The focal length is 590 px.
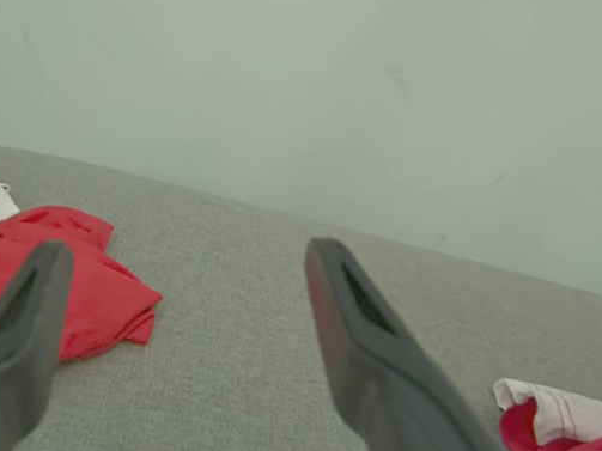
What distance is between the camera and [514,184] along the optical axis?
75.4 centimetres

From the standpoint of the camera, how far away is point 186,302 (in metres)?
0.309

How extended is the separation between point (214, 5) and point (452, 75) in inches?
10.64

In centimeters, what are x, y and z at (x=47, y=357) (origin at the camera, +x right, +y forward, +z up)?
(-3.7, 8.4, -2.0)

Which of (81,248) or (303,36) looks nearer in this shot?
(81,248)

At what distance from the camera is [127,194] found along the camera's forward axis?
1.345 feet

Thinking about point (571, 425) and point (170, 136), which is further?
point (170, 136)

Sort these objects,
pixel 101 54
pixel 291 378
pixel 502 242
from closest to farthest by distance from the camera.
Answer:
pixel 291 378, pixel 101 54, pixel 502 242

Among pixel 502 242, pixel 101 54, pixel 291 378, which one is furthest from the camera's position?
pixel 502 242

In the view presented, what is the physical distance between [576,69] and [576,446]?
0.518 meters

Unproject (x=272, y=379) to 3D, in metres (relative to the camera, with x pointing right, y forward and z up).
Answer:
(-0.014, 0.280, -0.071)

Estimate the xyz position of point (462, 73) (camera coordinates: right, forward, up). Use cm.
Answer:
(17.2, 68.0, 16.5)

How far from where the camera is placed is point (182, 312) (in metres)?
0.301

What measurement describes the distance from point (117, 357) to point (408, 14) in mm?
513

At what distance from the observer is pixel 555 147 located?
734mm

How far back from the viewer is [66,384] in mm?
236

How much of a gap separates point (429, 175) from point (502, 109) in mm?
106

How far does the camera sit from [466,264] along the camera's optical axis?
1.612 feet

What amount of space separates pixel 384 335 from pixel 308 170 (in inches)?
25.21

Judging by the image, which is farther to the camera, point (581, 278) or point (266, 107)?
point (581, 278)

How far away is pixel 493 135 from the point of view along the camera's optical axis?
2.365 ft

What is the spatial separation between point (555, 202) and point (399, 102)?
9.14 inches

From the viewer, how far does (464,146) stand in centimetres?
72.4
